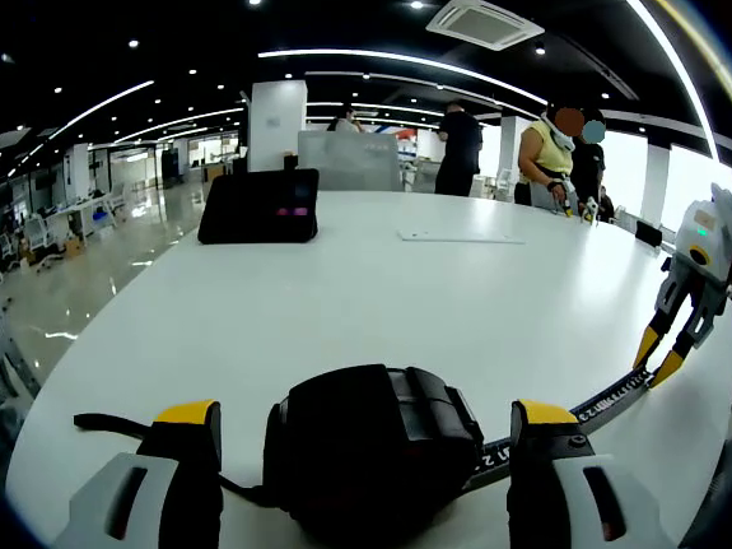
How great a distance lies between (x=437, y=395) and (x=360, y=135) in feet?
4.02

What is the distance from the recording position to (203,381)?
170mm

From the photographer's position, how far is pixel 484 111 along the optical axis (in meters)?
5.26

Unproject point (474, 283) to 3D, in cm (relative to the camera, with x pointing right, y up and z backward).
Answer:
(14.7, -1.2, -34.6)

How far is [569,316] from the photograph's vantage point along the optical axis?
27.1 centimetres

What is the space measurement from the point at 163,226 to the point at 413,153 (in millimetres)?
4713

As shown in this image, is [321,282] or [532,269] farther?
[532,269]

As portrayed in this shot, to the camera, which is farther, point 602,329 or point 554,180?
point 554,180

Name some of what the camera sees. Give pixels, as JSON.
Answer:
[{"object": "case", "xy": [377, 455]}]

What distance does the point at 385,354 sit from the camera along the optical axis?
0.710ft

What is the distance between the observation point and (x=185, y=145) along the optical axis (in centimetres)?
457.0

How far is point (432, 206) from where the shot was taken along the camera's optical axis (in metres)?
0.83

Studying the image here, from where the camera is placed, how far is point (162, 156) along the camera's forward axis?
4.17m

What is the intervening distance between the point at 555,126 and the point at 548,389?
168.2 cm

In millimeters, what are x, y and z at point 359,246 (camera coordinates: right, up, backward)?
(-11, 48, -457)

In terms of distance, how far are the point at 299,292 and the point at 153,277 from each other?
25.2 cm

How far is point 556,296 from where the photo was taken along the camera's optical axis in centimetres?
31.8

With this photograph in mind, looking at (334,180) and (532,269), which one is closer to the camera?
(532,269)
